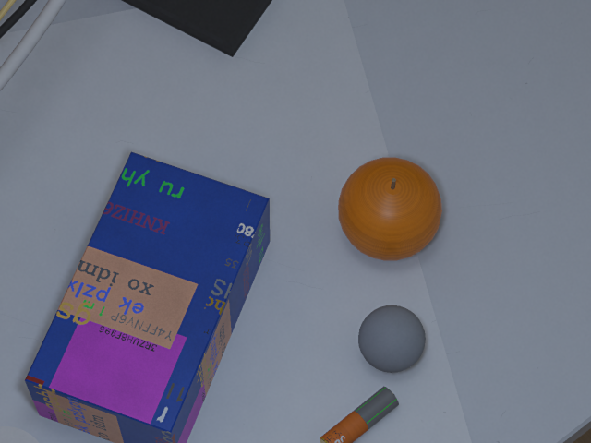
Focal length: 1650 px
Prompt: Checking: how far is the box at (150, 305) from the spot at pixel (578, 267) in centimeters?
Response: 27.1 cm.

Prompt: Camera distance of the spot at pixel (175, 372) in centimeters?
Response: 92.2 cm.

Prompt: What's the depth of the spot at pixel (265, 91) in this frame in centimeters?
Response: 107.1 cm.

Prompt: If I'm looking through this camera, how far away is the box at (150, 305) in centimeters?
Response: 93.9 cm.

